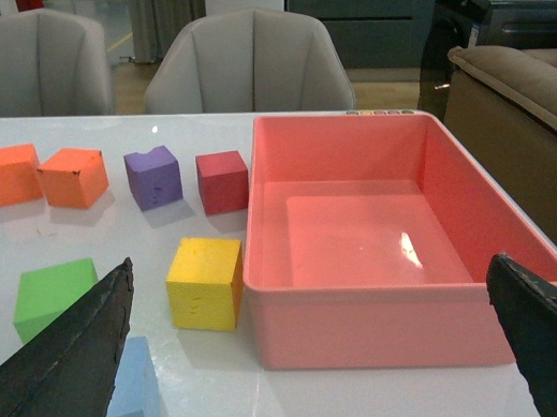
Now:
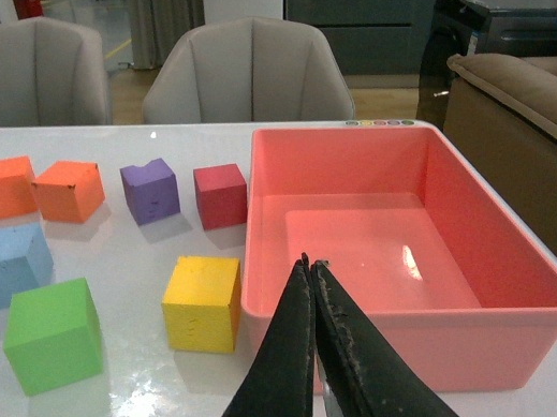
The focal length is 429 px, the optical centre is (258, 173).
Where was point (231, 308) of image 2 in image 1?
[233, 286]
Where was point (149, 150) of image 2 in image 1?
[152, 138]
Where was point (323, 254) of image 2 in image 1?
[323, 238]
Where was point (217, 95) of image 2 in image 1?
[218, 87]
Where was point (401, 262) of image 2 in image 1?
[399, 246]
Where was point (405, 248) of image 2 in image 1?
[403, 233]
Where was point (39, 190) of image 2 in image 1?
[44, 176]
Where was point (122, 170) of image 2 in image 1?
[126, 157]
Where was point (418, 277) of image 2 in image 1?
[415, 260]
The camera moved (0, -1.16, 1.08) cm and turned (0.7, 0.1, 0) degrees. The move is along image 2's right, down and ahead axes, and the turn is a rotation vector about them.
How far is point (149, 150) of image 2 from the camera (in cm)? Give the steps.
Same point in image 1: (152, 138)
Lens distortion: small
With the camera's turn undone = (152, 138) rotated by (-0.7, -0.1, 0) degrees = (151, 143)
Parallax in y = 143 - 150 = -7 px, too small to triangulate
Estimated depth ~ 77.0 cm
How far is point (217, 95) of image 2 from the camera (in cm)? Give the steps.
Same point in image 1: (218, 87)
Lens distortion: small
With the camera's turn undone = (218, 87) rotated by (-0.7, -0.1, 0) degrees = (217, 92)
Parallax in y = 92 - 95 = -3 px, too small to triangulate
Estimated depth ~ 105.8 cm
